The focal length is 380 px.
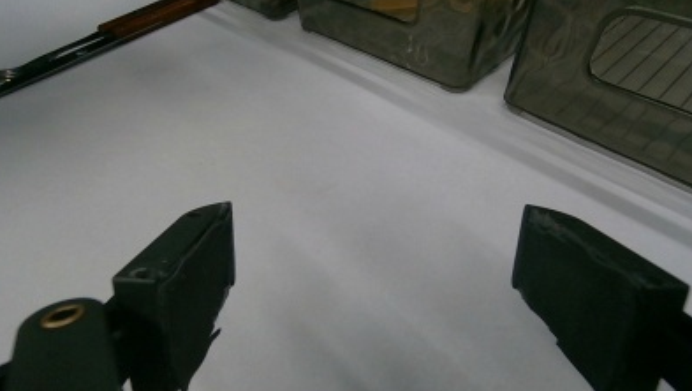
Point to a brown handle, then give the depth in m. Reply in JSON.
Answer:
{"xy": [150, 16], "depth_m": 0.321}

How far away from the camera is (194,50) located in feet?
0.951

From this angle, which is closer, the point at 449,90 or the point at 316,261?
the point at 316,261

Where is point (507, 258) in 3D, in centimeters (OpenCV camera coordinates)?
(6.3, 2.4, 15.1)

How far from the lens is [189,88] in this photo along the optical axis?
0.253 metres

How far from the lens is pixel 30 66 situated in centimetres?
28.2

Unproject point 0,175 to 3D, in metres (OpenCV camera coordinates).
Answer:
(-0.196, -0.011, 0.211)

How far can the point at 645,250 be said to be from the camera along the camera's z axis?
0.489 feet

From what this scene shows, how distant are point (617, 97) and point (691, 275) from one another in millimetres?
76

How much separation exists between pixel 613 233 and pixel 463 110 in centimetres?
9.5

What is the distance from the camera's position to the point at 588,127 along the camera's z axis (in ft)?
0.600

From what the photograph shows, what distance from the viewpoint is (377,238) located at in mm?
161

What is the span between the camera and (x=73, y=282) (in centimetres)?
15.9

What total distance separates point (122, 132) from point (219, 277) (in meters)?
0.188

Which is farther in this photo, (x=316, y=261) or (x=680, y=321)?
(x=316, y=261)

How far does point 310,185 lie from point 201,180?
58mm

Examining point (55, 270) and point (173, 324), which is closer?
point (173, 324)

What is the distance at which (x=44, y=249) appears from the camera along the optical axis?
0.172 m
